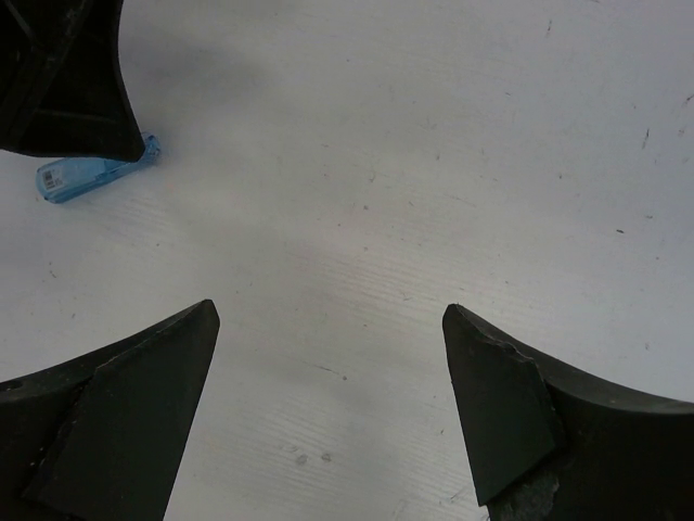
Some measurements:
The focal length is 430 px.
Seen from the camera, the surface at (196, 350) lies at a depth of 0.132 metres.
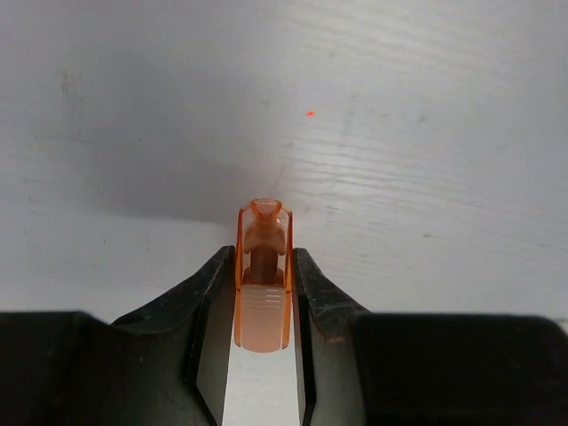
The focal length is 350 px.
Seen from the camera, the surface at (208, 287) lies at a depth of 0.097 metres.
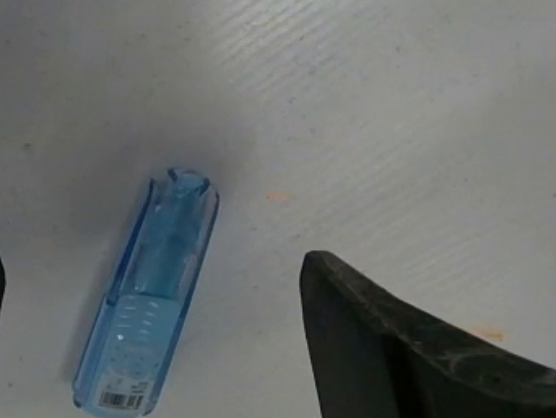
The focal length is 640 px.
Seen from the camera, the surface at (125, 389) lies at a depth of 0.190 metres.
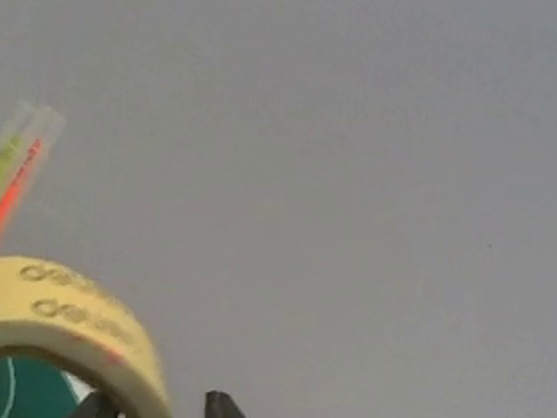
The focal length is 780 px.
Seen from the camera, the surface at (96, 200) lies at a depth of 0.412 metres.
